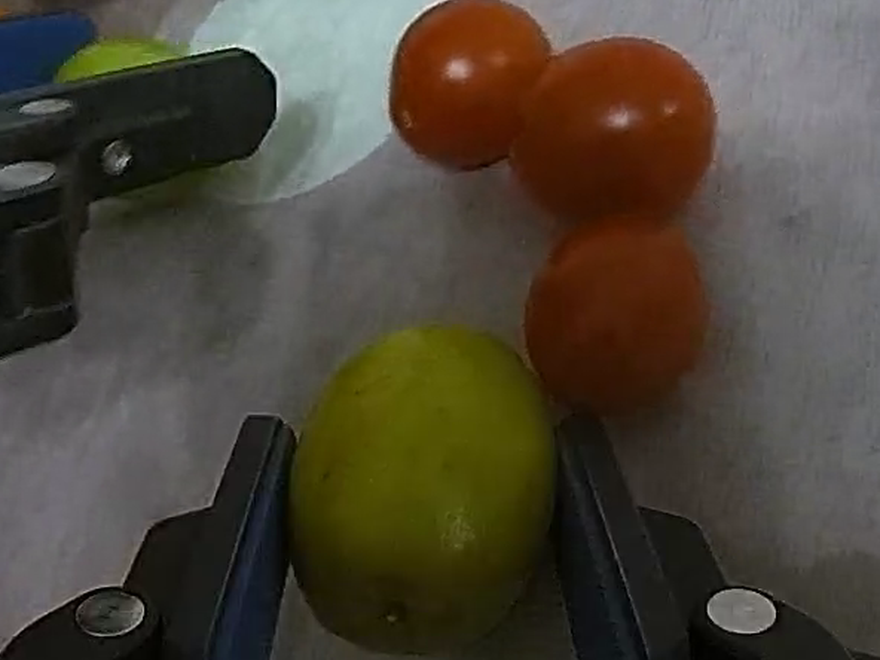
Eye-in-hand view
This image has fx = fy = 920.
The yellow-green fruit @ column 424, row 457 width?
1.2 inches
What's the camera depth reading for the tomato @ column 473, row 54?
5.7 inches
